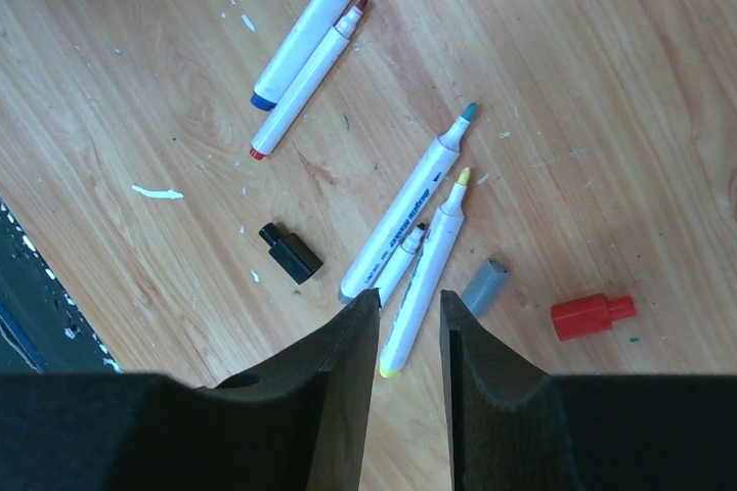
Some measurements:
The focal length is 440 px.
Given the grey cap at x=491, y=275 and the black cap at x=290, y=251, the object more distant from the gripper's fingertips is the black cap.
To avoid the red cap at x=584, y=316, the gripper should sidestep left.
